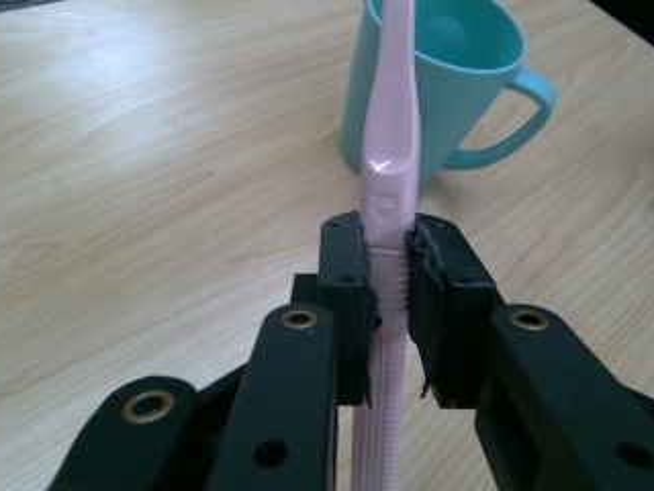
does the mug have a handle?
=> Yes, it does.
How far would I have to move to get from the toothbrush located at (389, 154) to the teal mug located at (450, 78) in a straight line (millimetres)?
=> 139 mm
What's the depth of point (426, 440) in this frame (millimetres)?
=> 212 mm
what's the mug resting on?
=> The mug is on a light wood-grain surface.
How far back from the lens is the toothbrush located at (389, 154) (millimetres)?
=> 94 mm
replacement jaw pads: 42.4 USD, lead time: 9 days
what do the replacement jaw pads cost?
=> 42.4 USD
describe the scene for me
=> A black two-jaw gripper is holding a long pink plastic item with a ribbed section, which looks like a toothbrush. Behind it, a teal mug with a handle stands on a light wood-grain surface.
